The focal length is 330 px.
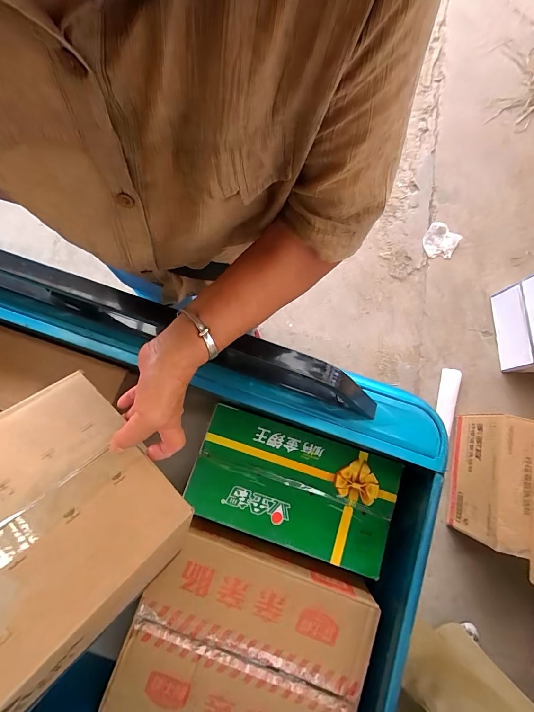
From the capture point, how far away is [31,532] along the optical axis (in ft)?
0.974

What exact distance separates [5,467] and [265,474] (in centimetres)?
45.7

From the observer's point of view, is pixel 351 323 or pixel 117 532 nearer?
pixel 117 532

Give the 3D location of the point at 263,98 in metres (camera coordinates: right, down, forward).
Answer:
(-0.002, -0.146, 0.187)

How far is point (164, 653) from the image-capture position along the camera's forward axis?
1.940 feet

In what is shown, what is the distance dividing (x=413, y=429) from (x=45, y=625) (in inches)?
21.92

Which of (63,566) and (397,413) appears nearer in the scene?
(63,566)

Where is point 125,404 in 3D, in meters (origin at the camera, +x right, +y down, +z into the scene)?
(-0.166, 0.057, 0.385)

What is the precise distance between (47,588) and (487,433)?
1.187 m

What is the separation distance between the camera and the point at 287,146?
22.7 cm

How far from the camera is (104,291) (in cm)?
46.5

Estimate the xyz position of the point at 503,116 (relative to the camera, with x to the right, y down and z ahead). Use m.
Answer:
(1.228, -1.242, 1.700)

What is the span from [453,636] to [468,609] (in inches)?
10.15

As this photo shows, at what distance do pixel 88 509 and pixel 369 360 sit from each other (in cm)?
107.9

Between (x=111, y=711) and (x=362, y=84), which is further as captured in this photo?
(x=111, y=711)

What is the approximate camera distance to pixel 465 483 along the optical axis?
3.632ft

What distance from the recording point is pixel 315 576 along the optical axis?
64.6 centimetres

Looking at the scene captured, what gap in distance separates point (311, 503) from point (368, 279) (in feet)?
3.139

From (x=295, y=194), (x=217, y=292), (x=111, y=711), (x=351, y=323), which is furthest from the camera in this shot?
(x=351, y=323)

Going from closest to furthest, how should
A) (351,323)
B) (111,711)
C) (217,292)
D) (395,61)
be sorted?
1. (395,61)
2. (217,292)
3. (111,711)
4. (351,323)

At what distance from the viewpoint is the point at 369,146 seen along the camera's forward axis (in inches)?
8.69

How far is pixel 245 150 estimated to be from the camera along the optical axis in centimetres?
21.2

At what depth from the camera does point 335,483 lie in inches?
26.65
